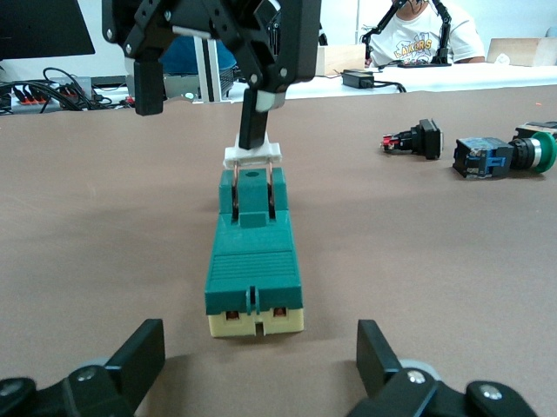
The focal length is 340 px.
far object the green load switch at pixel [253, 268] vs the point at [479, 269]: The point at [479, 269]
measured depth of the point at [58, 136]: 516 millimeters
the point at [473, 167] observed depth: 315 millimeters
depth reading for the point at [406, 195]: 291 millimeters
straight-line distance the point at [473, 167] to the point at [165, 277]: 286 millimeters
